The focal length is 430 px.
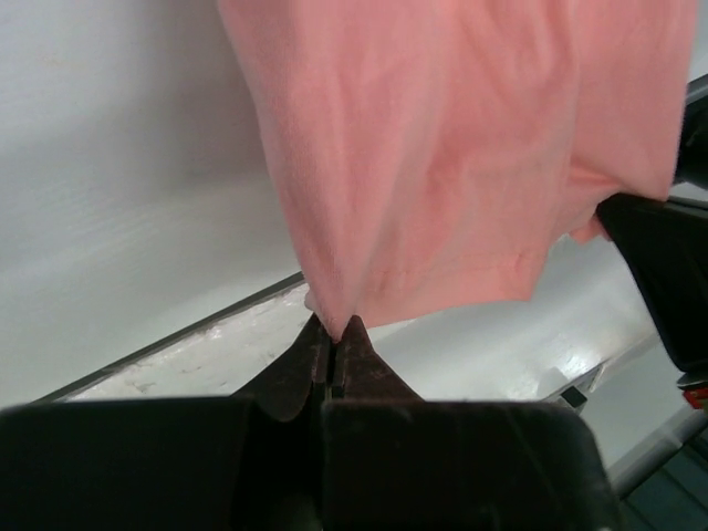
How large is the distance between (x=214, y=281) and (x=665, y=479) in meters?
2.22

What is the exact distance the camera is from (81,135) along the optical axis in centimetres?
14.1

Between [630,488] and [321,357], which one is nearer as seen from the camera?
[321,357]

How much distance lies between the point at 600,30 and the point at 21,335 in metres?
0.26

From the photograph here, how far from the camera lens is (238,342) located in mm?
238

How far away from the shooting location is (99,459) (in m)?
0.03

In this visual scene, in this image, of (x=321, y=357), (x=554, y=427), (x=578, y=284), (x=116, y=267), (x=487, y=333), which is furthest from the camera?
(x=578, y=284)

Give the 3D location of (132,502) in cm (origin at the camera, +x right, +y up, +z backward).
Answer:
(-1.6, -1.6, -3.0)

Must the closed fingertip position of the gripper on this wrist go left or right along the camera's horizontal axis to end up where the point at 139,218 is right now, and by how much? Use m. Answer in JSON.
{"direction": "left", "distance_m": 0.079}

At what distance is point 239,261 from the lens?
20.7 cm

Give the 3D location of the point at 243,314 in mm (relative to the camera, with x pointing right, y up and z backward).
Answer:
(-60, -23, -229)

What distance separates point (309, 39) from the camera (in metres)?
0.13

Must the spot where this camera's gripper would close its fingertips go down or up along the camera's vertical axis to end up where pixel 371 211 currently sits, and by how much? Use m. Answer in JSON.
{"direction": "up", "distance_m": 0.034}

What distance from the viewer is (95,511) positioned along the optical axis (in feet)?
0.10

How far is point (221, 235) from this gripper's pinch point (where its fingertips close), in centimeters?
7.7

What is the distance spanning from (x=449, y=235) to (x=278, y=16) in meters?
0.09

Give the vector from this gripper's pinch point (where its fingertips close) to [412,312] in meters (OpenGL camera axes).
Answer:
(0.028, 0.000, -0.022)

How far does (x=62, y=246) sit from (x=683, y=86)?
24.5 centimetres

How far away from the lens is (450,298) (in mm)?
179

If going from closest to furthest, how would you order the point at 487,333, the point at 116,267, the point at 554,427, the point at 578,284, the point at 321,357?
the point at 554,427 < the point at 321,357 < the point at 116,267 < the point at 487,333 < the point at 578,284

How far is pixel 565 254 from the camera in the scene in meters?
0.40

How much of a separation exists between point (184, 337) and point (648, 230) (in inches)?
8.69

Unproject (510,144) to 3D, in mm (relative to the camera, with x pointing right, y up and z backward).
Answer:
(57, 47, -160)

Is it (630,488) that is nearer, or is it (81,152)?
(81,152)

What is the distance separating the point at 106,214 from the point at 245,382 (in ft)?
0.45

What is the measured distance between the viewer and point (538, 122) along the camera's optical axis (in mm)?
160
